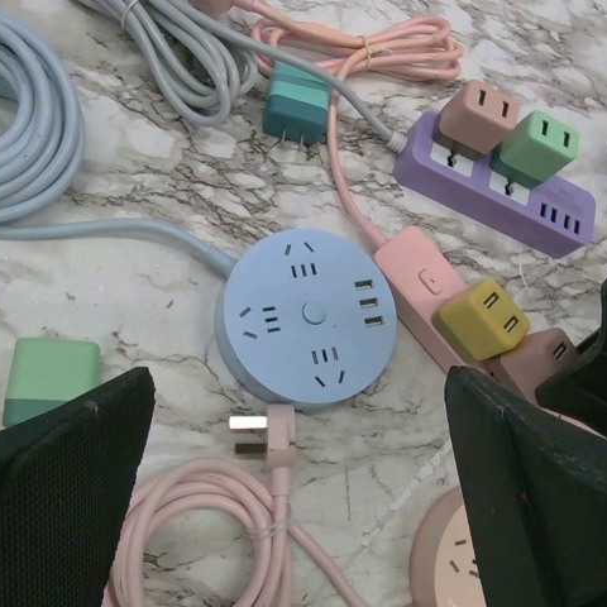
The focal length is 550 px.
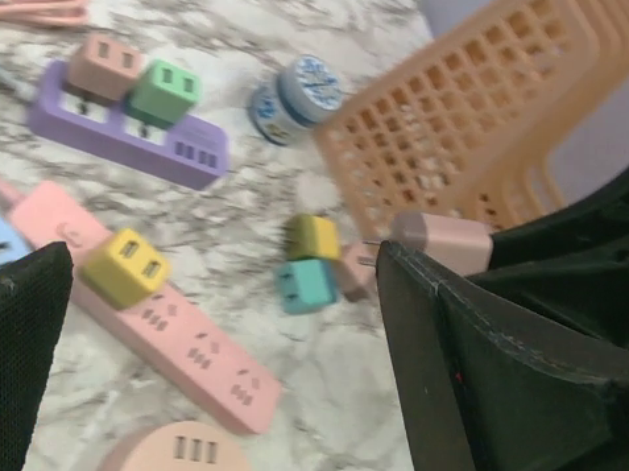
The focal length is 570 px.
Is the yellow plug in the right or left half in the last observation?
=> left
